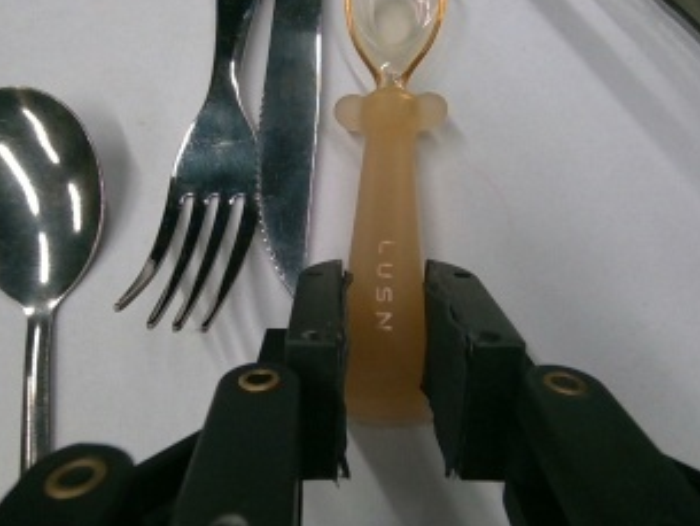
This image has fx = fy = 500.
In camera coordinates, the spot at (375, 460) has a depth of 103 mm.
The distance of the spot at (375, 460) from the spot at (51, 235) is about 89 mm.
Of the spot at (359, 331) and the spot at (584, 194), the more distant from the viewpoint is the spot at (584, 194).
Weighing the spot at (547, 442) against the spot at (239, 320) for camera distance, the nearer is the spot at (547, 442).
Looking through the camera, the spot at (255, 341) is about 112 mm away.
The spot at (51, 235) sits 114 mm from the camera.
